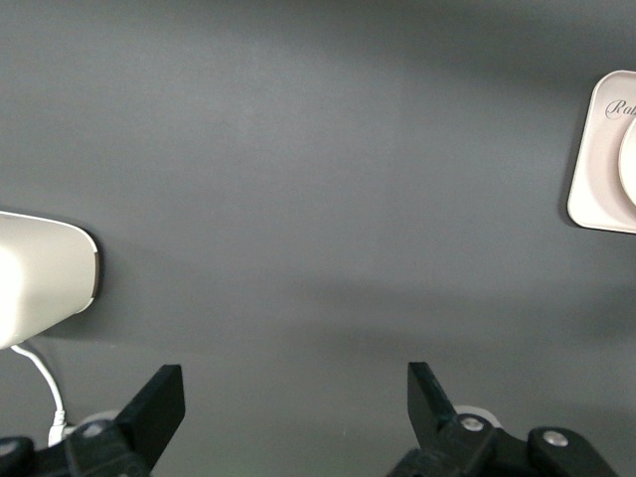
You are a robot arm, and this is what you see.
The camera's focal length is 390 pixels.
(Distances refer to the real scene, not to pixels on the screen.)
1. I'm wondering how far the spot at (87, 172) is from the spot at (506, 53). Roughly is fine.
61 cm.
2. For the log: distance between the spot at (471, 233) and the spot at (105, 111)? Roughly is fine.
55 cm.
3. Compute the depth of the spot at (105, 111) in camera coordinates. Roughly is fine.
53 cm.
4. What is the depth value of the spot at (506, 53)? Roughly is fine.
53 cm.
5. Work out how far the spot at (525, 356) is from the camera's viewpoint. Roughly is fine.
61 cm.
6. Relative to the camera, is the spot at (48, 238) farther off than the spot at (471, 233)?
No.
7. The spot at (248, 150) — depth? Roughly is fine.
55 cm.
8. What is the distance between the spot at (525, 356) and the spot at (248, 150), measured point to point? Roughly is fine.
53 cm.
